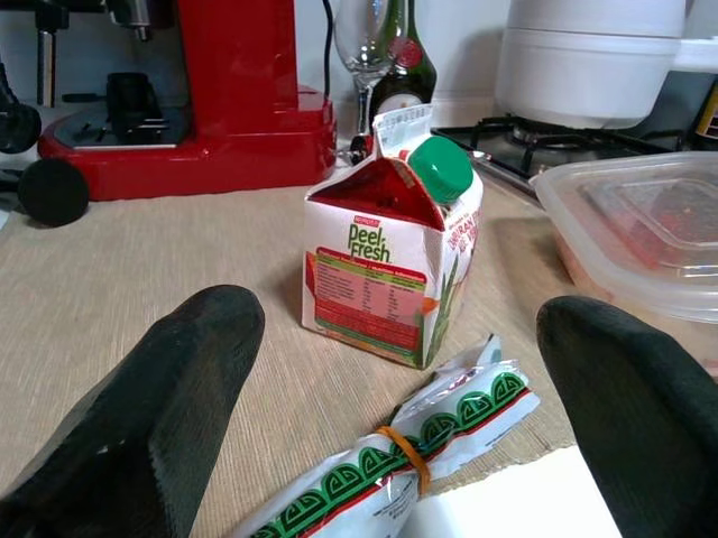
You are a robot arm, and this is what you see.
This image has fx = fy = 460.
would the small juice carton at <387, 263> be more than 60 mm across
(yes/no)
Yes.

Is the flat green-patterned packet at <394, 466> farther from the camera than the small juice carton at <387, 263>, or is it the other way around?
The small juice carton.

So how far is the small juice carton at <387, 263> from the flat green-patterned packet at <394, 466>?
0.085 m.

